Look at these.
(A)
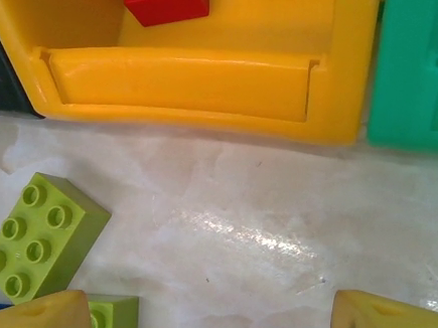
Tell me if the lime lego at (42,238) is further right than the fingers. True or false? false
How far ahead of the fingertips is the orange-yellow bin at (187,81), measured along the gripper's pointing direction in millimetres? 57 millimeters
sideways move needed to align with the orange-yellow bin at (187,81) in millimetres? 7 millimeters left
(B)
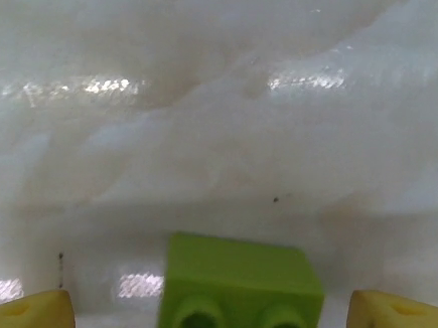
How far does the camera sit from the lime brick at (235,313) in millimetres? 76 millimeters
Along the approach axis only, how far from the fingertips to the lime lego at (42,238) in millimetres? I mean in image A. 62 millimeters
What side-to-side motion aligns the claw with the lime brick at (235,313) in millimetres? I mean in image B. 4 millimeters right
